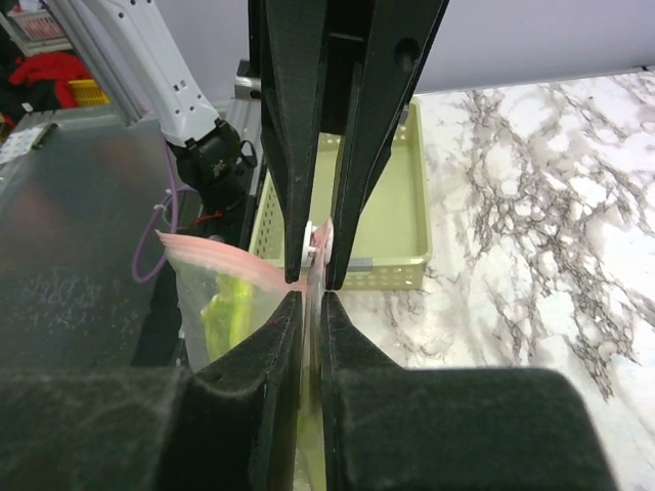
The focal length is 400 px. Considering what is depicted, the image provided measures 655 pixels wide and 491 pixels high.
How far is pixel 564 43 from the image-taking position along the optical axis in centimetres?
71.1

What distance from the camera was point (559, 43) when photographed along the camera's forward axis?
0.711 meters

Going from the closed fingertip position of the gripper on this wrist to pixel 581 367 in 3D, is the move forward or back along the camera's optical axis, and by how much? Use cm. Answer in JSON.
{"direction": "forward", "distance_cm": 27.1}

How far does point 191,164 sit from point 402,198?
0.977 ft

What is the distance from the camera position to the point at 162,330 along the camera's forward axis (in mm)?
520

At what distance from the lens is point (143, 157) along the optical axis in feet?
2.462

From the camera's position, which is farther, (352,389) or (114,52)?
(114,52)

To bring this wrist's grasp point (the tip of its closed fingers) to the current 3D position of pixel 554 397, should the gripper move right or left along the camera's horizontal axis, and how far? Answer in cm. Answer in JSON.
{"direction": "right", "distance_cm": 2.4}

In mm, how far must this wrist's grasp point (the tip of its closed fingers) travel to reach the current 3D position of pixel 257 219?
366

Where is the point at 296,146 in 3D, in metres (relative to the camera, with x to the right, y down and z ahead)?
(-0.011, -0.033, 0.131)

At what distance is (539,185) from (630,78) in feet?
1.031

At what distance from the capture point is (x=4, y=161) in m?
0.806

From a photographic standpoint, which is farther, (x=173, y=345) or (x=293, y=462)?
(x=173, y=345)

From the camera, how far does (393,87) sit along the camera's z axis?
0.418ft

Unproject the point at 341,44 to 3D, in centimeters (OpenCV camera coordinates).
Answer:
(0.4, -7.5, 14.7)

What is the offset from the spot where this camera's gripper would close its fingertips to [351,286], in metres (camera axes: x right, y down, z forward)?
(0.033, 0.029, 0.354)

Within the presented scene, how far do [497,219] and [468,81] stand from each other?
1.191 ft

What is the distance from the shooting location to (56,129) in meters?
0.857

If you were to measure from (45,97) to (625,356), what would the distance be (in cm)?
214.4

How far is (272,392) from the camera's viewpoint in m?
0.069

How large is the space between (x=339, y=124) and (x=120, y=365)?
466mm

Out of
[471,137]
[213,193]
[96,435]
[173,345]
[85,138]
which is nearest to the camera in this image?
[96,435]

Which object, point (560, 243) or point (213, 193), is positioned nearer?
point (560, 243)

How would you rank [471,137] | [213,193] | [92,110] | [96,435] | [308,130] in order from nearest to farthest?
[96,435] → [308,130] → [213,193] → [471,137] → [92,110]

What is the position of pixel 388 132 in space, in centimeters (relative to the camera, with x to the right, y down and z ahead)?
(1.9, -3.8, 13.3)

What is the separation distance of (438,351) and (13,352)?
1.823ft

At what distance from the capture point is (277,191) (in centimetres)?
16.5
